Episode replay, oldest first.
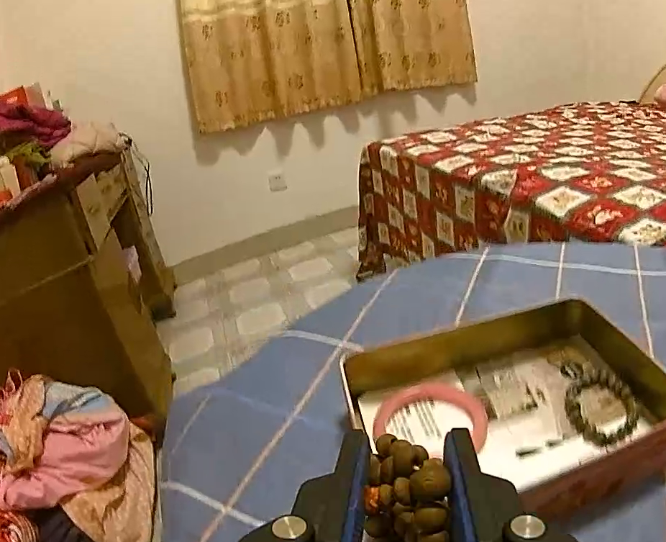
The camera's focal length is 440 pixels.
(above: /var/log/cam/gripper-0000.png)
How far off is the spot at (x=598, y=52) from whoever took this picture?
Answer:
Estimated at 2.36 meters.
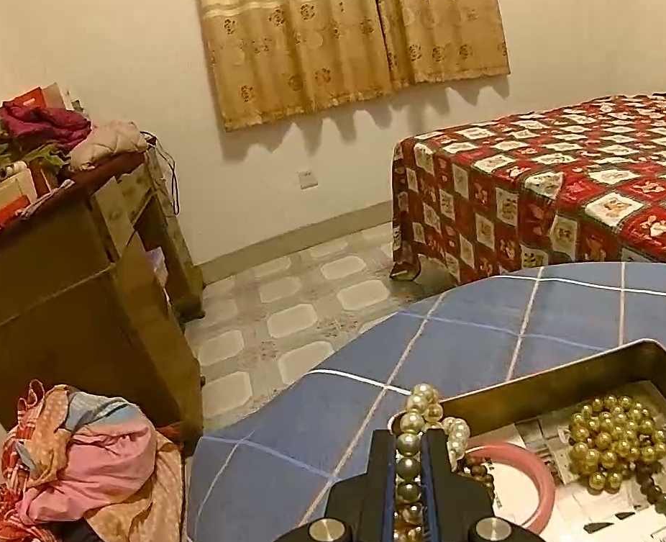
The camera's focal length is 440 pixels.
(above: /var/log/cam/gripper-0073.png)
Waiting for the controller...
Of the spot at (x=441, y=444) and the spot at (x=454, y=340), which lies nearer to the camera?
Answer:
Looks like the spot at (x=441, y=444).
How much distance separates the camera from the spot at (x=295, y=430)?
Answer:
Depth: 0.33 meters.
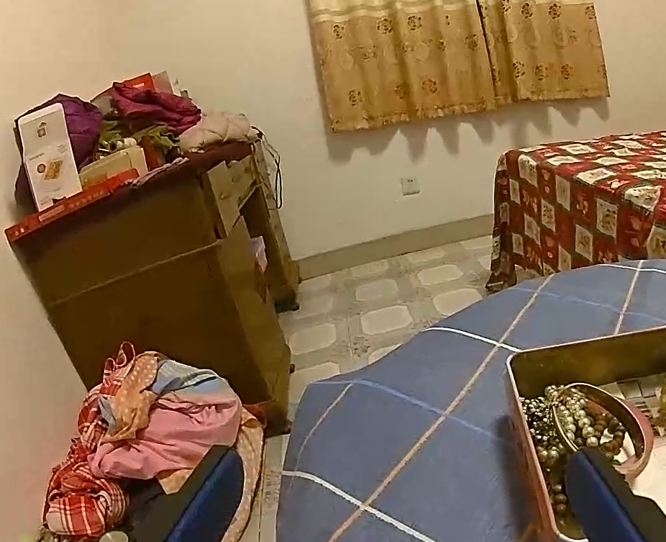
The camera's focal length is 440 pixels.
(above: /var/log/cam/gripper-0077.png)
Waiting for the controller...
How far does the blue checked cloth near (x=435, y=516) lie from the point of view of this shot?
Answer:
Around 0.22 meters.
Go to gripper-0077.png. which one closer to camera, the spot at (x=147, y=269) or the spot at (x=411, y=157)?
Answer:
The spot at (x=147, y=269) sits closer.
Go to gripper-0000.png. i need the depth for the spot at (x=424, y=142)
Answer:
It's roughly 1.28 meters from the lens.
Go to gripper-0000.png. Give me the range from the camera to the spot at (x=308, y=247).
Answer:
Looks like 2.38 meters.
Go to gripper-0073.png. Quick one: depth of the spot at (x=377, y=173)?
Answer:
Roughly 2.35 meters.
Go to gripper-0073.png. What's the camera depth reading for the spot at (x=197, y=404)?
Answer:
Its depth is about 1.31 meters.
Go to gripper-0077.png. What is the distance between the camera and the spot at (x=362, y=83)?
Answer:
I'd estimate 2.03 meters.
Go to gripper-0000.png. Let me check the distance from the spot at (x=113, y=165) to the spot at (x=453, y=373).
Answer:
Somewhere around 1.61 meters.
